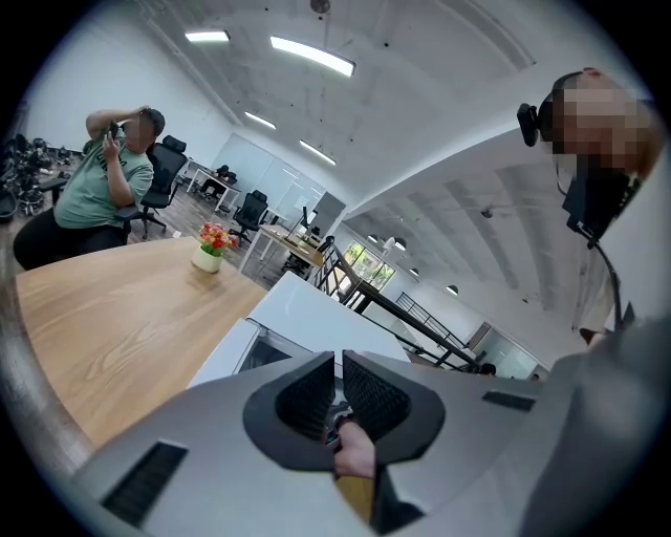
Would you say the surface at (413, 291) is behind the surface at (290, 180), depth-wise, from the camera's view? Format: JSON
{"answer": true}
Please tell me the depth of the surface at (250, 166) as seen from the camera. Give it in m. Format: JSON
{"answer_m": 3.93}
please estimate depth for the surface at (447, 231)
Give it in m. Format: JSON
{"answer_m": 3.76}
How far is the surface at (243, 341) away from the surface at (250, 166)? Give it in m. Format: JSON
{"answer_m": 5.59}
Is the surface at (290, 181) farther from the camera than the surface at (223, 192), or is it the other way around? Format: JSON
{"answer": "surface at (290, 181)"}
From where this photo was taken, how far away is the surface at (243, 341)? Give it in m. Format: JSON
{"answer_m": 0.16}
